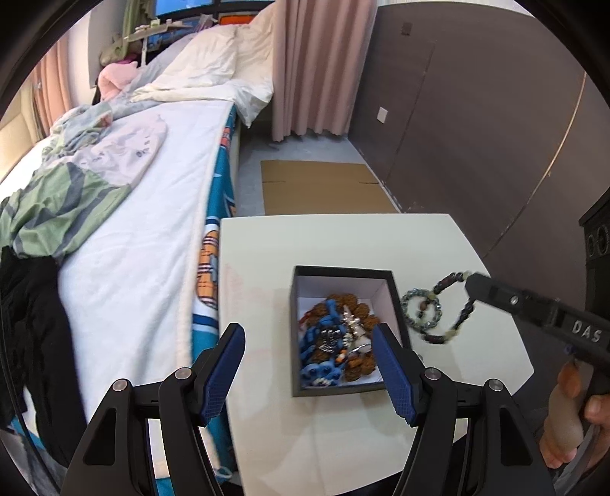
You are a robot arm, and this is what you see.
**distance camera point [256, 174]
Use cm.**
120.0 cm, roughly.

**distance from camera to point [221, 376] in cm?**
About 7.9 cm from the camera.

**What's the distance to point [447, 268] from the camera position in cm?**
33.4 cm from the camera.

**How much depth separates point [235, 237] from point [381, 129] in cm?**
Something like 88.5 cm.

**Compute the depth of point [224, 131] in camera coordinates. Use cm.**
56.8 cm or so.

**From where this photo was taken, how far away is point [357, 187] in cm?**
124.3 cm.

